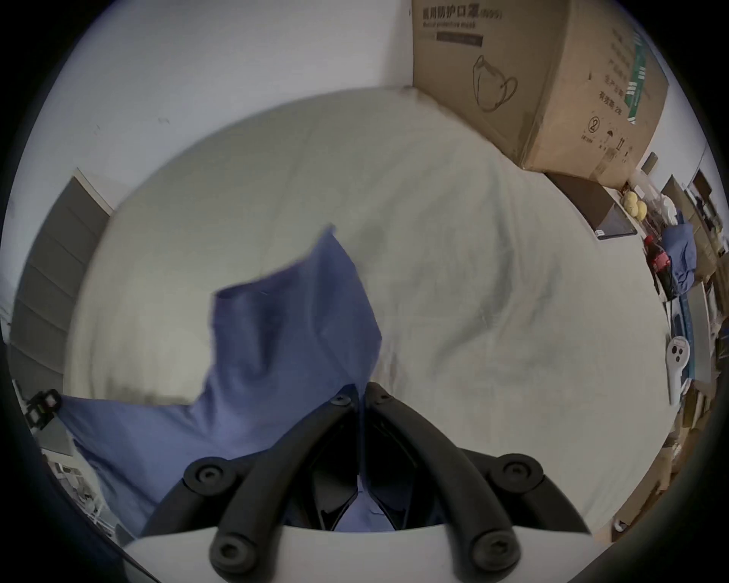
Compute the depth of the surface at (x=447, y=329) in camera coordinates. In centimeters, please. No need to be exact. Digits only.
17

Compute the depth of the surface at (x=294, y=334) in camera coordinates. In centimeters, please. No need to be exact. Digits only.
18

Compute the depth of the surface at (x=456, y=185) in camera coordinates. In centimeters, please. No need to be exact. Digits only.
25

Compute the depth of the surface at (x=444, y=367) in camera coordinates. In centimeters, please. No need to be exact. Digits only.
16

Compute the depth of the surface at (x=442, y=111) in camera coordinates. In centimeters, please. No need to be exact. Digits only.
39

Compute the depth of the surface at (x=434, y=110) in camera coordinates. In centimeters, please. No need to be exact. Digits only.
39

